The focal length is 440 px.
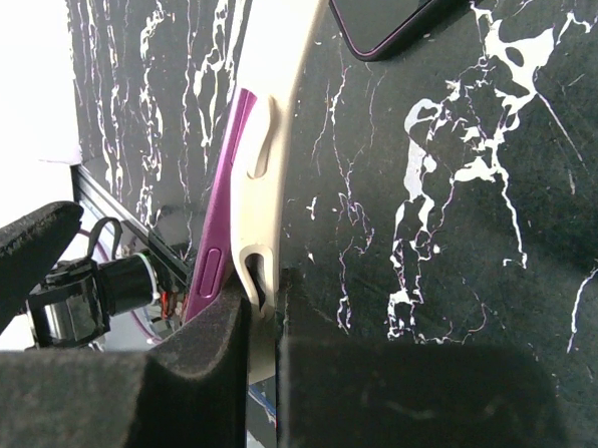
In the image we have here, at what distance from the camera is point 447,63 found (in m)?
0.20

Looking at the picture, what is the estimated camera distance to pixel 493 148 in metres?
0.19

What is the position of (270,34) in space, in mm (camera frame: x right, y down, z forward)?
(-5, -34, 78)

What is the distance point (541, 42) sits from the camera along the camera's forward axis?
0.17 m

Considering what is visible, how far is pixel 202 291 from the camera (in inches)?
4.42

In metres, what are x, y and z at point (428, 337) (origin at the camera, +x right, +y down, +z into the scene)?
(0.071, 0.062, 0.237)

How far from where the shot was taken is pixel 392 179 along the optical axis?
0.766 feet

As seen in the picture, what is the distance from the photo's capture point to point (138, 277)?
48.6 cm

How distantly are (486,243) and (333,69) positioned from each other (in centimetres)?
12.6

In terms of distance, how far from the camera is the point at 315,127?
26.8 cm

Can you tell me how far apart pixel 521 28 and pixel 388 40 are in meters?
0.06

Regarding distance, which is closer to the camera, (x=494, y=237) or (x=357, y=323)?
(x=494, y=237)

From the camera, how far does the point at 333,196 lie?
0.27 metres

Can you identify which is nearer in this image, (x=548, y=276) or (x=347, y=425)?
(x=347, y=425)

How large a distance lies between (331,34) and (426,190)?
0.10 metres

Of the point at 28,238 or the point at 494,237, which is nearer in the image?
the point at 28,238

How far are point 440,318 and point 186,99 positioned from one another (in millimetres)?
280

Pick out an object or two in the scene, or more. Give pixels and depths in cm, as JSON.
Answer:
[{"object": "case", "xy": [281, 71], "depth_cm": 8.2}]
